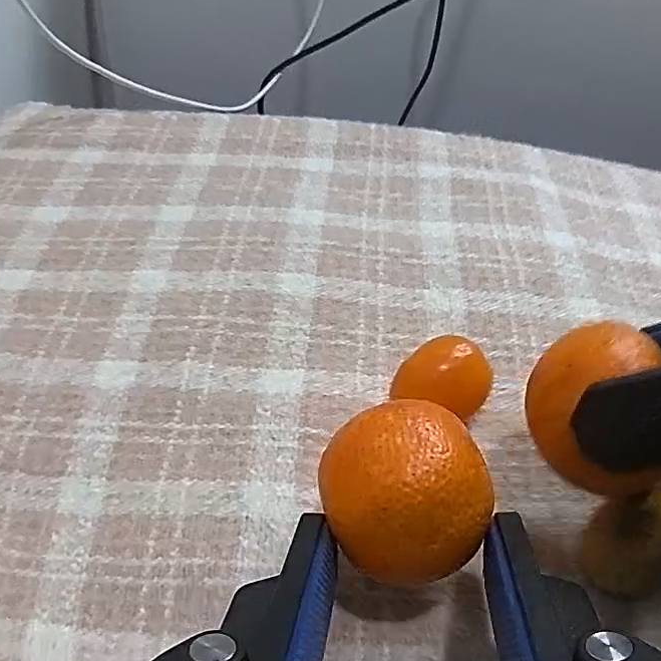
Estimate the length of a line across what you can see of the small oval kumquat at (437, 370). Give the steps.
Real size ≈ 2.4 cm
Endpoints: (403, 360), (491, 388)
Apparent size = √((491 - 403)² + (388 - 360)²) = 92 px
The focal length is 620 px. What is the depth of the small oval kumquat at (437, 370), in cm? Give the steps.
Distance from the camera = focal length × real size / apparent size = 620 × 2.4 / 92 = 16.2 cm
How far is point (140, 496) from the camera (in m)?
0.14
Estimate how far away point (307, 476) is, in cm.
15.0
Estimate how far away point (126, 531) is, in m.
0.13
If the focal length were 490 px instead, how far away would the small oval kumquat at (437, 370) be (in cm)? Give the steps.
Distance from the camera = focal length × real size / apparent size = 490 × 2.4 / 92 = 12.8 cm
